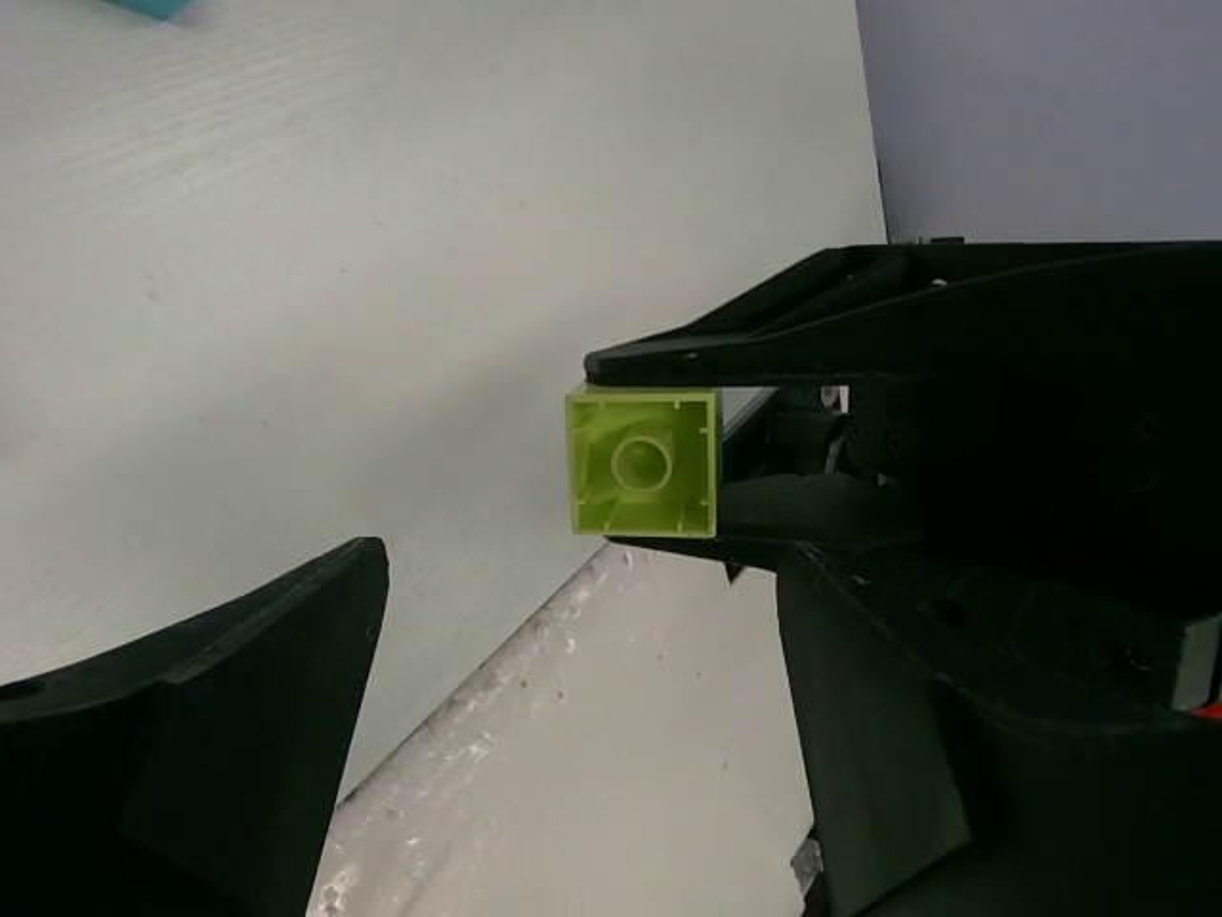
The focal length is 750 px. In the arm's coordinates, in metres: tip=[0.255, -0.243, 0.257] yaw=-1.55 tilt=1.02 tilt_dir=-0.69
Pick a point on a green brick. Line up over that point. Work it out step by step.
Green brick: pixel (642, 444)
Going straight down, the gripper lands at: (180, 441)
Offset right in the image ≈ 0.020 m
Offset up in the image ≈ 0.020 m
Image right, in the arm's axes = (cos(yaw), sin(yaw)) = (cos(-1.55), sin(-1.55)) = (0.021, -1.000)
Image up, in the arm's axes = (-sin(yaw), cos(yaw)) = (1.000, 0.021)
Move = offset right × image right + offset up × image up = 0.020 × (0.021, -1.000) + 0.020 × (1.000, 0.021) = (0.020, -0.020) m
Goal = tip + move = (0.255, -0.243) + (0.020, -0.020) = (0.275, -0.263) m
Distance to move = √(0.020² + (-0.020)²) = 0.028 m
Lined up before moving (within 0.02 m)? 0.028 ≥ 0.02, so no
